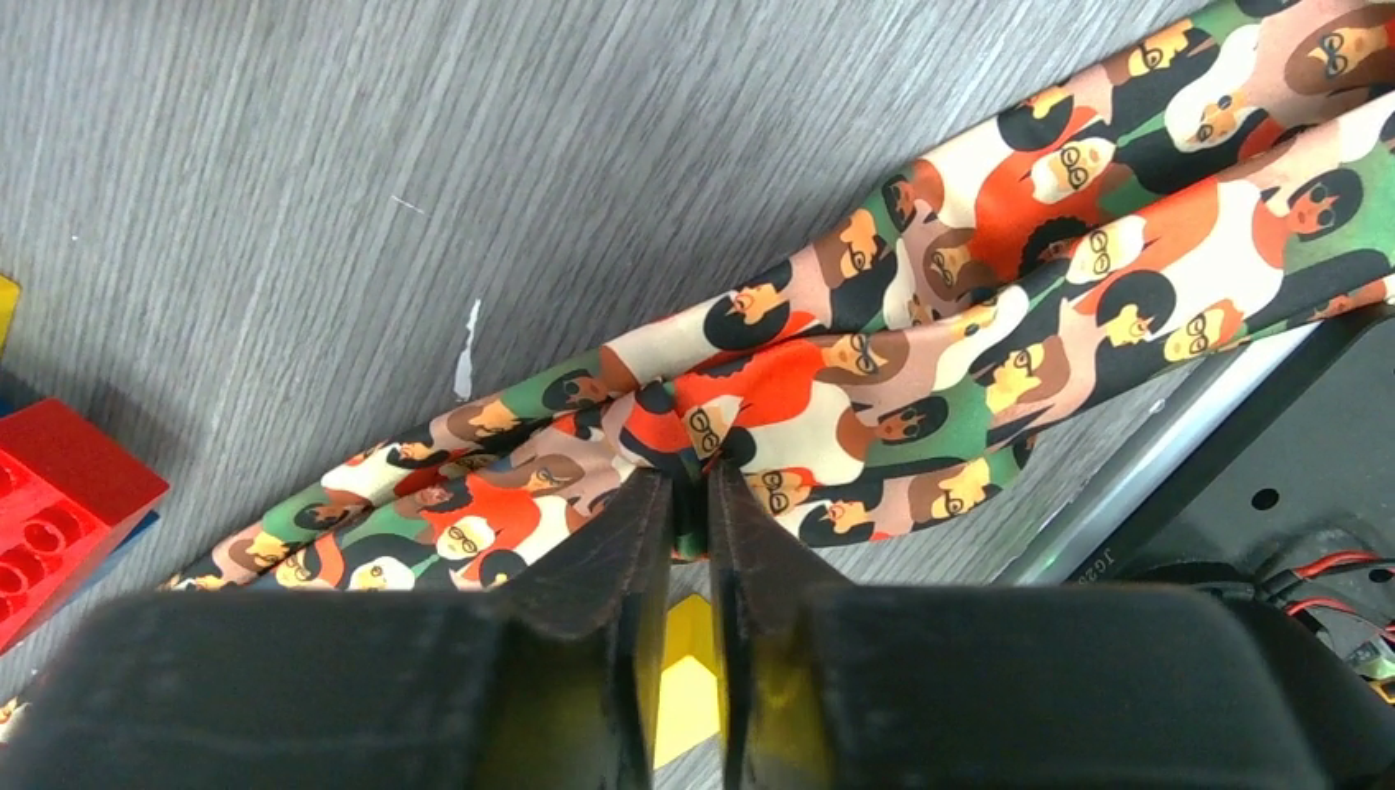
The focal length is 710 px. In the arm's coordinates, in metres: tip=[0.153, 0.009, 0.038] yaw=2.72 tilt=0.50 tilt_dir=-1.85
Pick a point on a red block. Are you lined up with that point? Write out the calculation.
Red block: at (79, 489)
Going straight down, the gripper lands at: (687, 473)
Gap right in the picture ~ -0.133 m
Gap up in the picture ~ -0.005 m
Picture right, in the arm's axes = (cos(yaw), sin(yaw)) = (cos(2.72), sin(2.72)) = (-0.912, 0.409)
Picture up, in the arm's axes = (-sin(yaw), cos(yaw)) = (-0.409, -0.912)
Move = gap right * picture right + gap up * picture up = -0.133 * (-0.912, 0.409) + (-0.005) * (-0.409, -0.912) = (0.123, -0.050) m
Goal = tip + move = (0.153, 0.009) + (0.123, -0.050) = (0.276, -0.041) m
Length of the move = sqrt(0.123**2 + (-0.050)**2) = 0.133 m
Lined up (within 0.02 m)? 0.133 >= 0.02, so no
